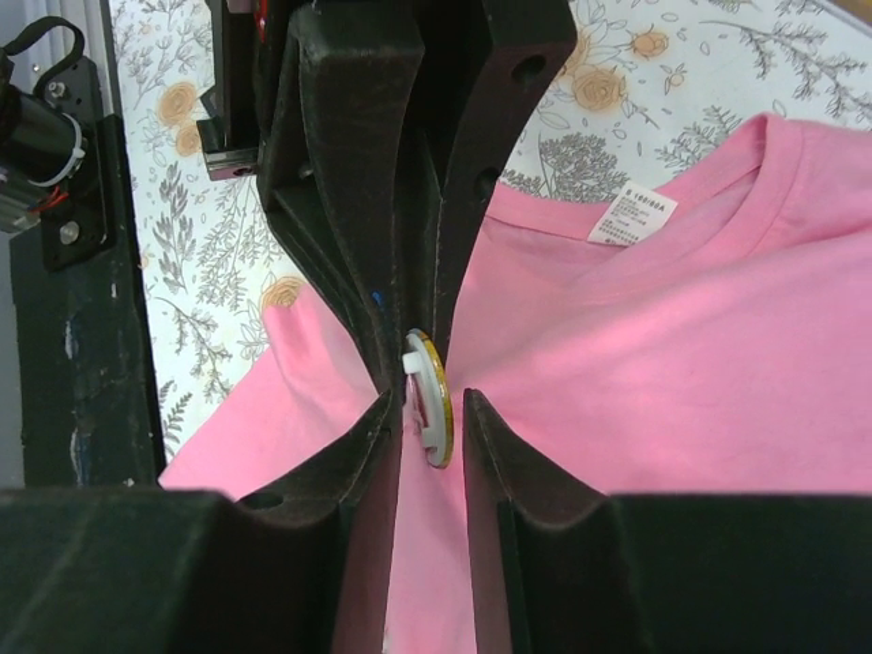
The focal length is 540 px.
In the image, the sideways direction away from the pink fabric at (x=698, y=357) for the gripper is left.
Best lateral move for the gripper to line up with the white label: right.
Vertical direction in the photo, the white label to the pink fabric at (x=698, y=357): down.
